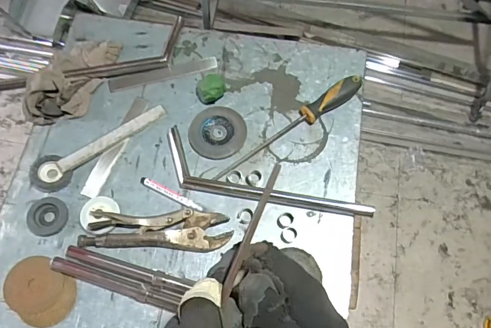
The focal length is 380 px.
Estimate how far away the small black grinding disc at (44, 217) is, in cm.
58.4
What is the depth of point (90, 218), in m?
0.57
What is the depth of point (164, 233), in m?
0.56
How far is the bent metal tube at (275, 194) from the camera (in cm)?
60.4
